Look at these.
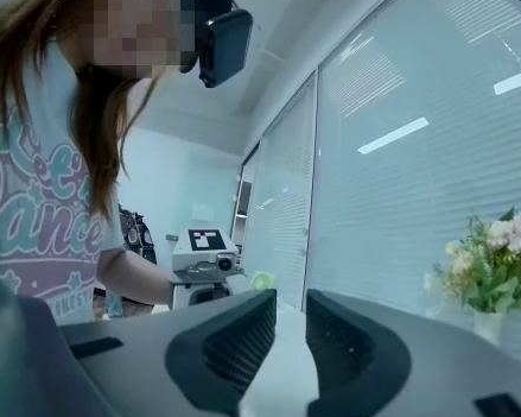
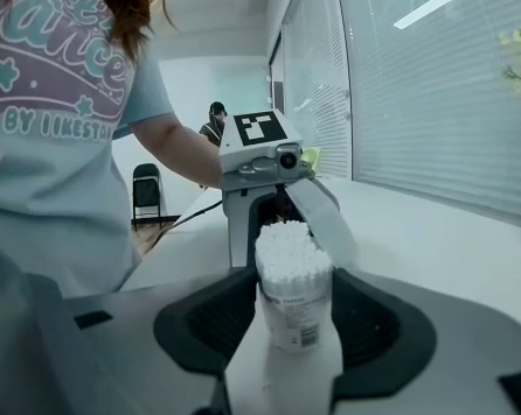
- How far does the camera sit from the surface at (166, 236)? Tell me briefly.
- That's 0.34 m.
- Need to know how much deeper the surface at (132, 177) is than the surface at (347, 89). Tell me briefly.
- Roughly 2.01 m.
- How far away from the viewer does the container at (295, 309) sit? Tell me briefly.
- Around 0.09 m.
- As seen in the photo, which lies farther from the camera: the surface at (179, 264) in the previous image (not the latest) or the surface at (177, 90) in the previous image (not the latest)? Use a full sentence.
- That would be the surface at (177, 90) in the previous image (not the latest).
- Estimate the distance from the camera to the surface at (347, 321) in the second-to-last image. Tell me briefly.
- Roughly 0.06 m from the viewpoint.
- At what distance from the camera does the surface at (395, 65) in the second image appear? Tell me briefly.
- Estimated at 0.32 m.
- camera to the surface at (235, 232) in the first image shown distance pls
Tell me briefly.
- I'd say 2.56 m.
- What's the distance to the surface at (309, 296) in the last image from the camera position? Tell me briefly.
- 0.09 m, roughly.
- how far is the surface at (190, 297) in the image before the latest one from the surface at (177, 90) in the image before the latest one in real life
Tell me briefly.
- Approximately 3.42 m.
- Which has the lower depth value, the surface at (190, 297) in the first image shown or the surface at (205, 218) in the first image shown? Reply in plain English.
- Looks like the surface at (190, 297) in the first image shown.
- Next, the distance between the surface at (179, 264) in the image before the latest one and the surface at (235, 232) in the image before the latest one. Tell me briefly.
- roughly 2.34 m
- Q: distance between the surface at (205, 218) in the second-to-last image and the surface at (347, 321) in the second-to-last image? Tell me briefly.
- Around 2.71 m.
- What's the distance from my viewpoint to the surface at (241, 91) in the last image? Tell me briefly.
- About 2.26 m from the camera.
